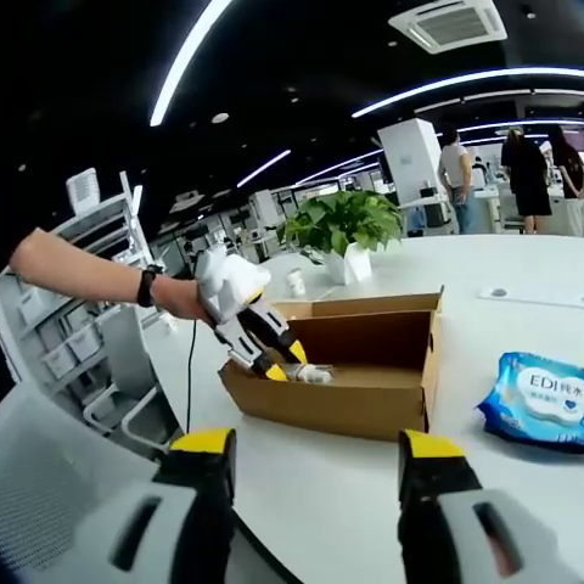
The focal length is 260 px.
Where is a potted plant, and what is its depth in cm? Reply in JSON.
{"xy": [344, 224], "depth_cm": 69.6}
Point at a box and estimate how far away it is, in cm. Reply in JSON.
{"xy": [380, 343], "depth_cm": 38.8}
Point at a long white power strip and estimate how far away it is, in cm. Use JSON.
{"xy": [506, 295], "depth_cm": 44.5}
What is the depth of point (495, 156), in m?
3.901
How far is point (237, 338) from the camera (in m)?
0.303
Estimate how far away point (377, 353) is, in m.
0.397
